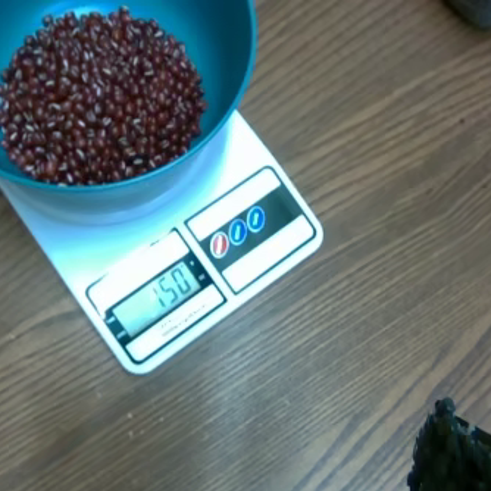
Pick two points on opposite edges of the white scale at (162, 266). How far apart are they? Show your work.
Real size ≈ 15.3 cm
Opposite edges: (64, 280), (262, 143)
Size in pixels = √((262 − 64)² + (280 − 143)²) = 241 px
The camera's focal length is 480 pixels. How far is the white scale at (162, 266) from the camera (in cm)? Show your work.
Distance from the camera = focal length × real size ÷ size in pixels = 480 × 15.3 ÷ 241 = 30.5 cm
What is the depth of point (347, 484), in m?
0.294
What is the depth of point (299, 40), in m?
0.353
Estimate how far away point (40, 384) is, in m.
0.295
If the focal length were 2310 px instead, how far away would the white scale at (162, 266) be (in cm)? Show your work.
Distance from the camera = focal length × real size ÷ size in pixels = 2310 × 15.3 ÷ 241 = 146.7 cm
